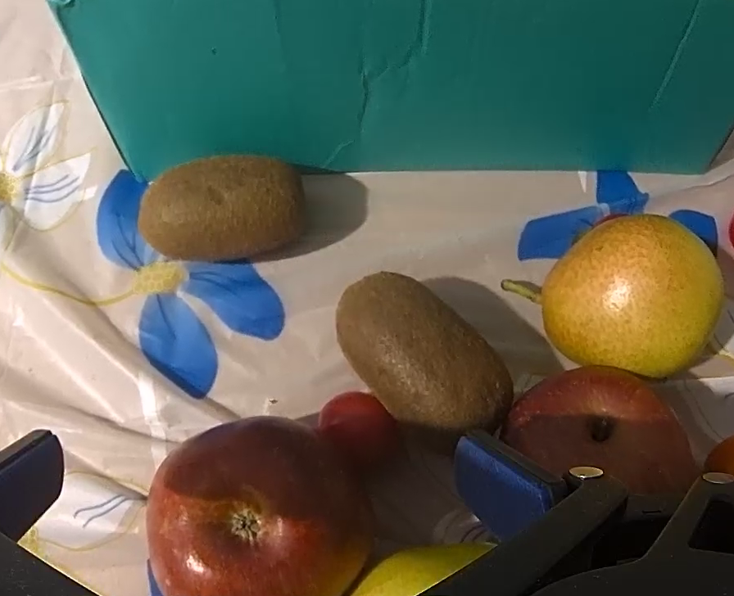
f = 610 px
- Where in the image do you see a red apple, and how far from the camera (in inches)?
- <255, 526>, 6.0 inches
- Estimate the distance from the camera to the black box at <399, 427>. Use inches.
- I can't see the black box here.
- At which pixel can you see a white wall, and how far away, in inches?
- This image doesn't seem to have a white wall in it.
